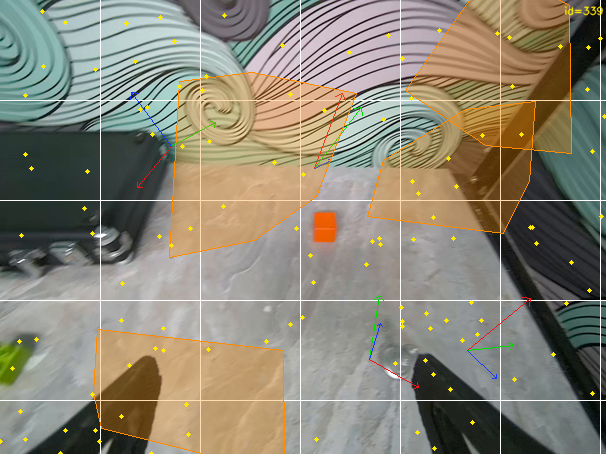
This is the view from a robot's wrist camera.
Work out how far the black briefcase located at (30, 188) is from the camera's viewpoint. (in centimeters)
32.5
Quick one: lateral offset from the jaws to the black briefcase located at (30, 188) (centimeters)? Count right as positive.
-32.3
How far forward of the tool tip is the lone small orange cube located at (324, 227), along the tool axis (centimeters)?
24.8
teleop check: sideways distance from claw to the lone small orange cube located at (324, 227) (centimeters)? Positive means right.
5.4
